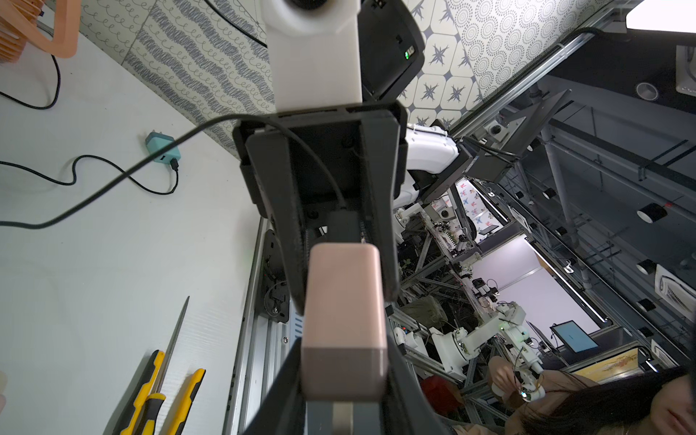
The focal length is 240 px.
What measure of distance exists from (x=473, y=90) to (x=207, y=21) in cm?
62.8

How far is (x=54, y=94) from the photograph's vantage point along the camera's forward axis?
1.140ft

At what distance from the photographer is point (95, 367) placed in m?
0.233

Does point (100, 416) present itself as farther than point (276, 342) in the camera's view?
No

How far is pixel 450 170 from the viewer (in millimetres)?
445

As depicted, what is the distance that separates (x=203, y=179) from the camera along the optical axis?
49.0 cm

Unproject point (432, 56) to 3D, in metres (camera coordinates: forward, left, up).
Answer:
(0.571, -0.208, 0.341)

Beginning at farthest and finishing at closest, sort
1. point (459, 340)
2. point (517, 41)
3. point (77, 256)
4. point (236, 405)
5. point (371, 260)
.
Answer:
1. point (459, 340)
2. point (517, 41)
3. point (236, 405)
4. point (77, 256)
5. point (371, 260)

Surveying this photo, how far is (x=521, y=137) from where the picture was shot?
56.0 centimetres

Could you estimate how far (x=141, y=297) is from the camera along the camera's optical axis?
0.966ft

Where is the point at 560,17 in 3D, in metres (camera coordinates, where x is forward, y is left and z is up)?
(0.561, -0.501, 0.420)

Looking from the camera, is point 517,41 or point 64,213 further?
point 517,41

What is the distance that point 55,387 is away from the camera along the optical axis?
0.208 m

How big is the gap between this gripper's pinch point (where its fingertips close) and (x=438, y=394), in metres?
1.550

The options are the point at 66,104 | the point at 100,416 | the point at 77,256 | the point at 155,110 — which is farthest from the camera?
the point at 155,110

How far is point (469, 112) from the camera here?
0.670 meters

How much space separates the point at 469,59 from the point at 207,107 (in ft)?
2.088

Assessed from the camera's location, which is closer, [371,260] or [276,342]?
[371,260]

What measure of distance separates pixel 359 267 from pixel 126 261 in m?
0.353

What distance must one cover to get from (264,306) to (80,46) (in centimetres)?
53.7

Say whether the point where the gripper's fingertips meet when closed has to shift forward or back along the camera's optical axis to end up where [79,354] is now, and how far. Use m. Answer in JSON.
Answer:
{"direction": "forward", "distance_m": 0.134}

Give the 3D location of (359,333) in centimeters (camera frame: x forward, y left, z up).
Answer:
(7.4, -0.5, -3.5)

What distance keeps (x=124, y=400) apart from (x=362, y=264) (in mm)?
306

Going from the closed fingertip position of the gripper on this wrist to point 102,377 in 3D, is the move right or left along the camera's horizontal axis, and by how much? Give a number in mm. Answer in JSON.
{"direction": "left", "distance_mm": 231}

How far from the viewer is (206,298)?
0.358 meters

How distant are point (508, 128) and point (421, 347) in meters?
0.649

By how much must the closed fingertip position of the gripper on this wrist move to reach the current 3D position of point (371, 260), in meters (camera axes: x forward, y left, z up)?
(-0.008, -0.010, 0.034)
